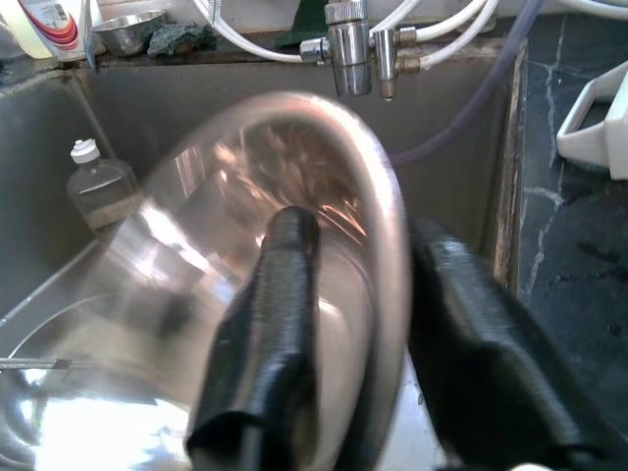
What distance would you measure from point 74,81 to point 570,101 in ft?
1.791

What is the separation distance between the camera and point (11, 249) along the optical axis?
450 mm

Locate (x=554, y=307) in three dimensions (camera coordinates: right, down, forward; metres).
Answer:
(0.067, 0.021, 0.109)

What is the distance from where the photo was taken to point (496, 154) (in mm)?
311

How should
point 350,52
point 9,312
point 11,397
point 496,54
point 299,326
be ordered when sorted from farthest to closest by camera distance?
point 9,312, point 11,397, point 496,54, point 350,52, point 299,326

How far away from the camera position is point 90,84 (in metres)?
0.492

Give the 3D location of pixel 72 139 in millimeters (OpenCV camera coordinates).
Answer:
(-312, -118, 502)

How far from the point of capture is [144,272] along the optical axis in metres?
0.181

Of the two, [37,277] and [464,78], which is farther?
[37,277]

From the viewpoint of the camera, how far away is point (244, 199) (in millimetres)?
155

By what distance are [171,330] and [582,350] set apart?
149 mm

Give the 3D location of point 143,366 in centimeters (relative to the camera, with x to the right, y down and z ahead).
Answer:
(-7.3, 5.7, 16.6)

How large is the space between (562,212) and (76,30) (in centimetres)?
55.0

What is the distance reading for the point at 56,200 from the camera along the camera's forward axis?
0.490m

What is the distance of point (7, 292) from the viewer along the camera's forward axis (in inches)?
17.89

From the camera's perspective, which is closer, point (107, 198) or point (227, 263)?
point (227, 263)

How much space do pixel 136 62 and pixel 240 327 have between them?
0.480 m

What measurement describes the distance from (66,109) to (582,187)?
0.559m

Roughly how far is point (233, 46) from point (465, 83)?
0.234 m

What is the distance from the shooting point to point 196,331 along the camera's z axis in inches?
6.59

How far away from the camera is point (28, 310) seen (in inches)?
17.53

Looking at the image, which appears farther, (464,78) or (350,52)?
(464,78)

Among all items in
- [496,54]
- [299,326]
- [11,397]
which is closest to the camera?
[299,326]
